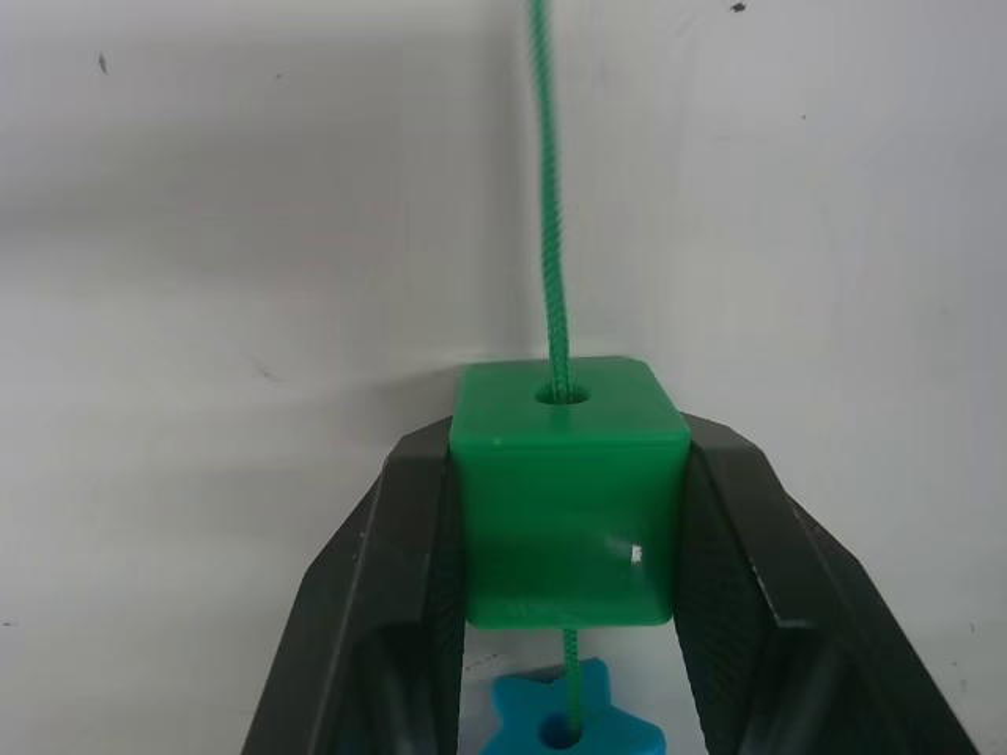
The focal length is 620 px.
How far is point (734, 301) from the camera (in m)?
0.09
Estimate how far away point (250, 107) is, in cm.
7.9
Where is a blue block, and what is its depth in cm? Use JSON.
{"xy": [529, 707], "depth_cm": 10.2}
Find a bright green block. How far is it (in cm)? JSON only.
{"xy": [571, 486], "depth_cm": 7.5}
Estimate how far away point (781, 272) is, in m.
0.09
